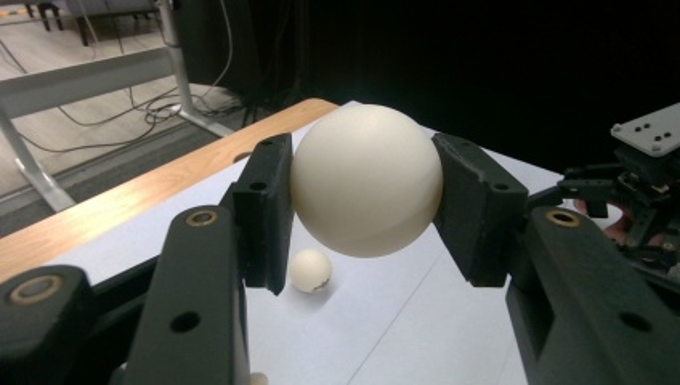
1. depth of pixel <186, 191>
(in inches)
Roughly 17.3 in.
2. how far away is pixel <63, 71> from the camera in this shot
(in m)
Roughly 1.410 m.
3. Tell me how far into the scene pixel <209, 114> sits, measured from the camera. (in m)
Roughly 2.063 m.
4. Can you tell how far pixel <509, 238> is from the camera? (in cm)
Roughly 8.0 cm.
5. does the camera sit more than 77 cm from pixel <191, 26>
Yes.
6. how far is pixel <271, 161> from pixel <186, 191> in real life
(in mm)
Roughly 387 mm.
